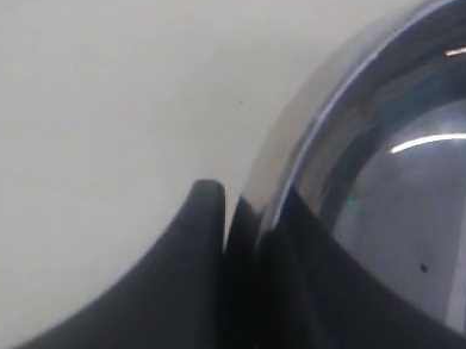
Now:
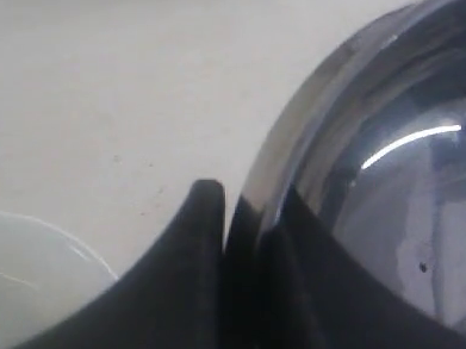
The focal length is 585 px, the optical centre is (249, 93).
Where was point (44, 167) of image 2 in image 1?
hidden
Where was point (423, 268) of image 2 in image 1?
moved
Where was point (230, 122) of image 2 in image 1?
hidden
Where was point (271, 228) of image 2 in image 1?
on the gripper
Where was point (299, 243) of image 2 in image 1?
on the gripper
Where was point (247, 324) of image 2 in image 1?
on the gripper
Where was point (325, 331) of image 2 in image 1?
on the gripper
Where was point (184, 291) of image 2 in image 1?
on the gripper
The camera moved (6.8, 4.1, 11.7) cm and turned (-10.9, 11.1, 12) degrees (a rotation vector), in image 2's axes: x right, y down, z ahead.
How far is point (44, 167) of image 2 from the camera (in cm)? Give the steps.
Match in image 1: hidden, so can't triangulate
Depth by eye ≈ 28.6 cm
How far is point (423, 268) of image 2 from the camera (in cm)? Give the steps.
Match in image 1: it moved, so can't triangulate
Depth by eye ≈ 15.1 cm
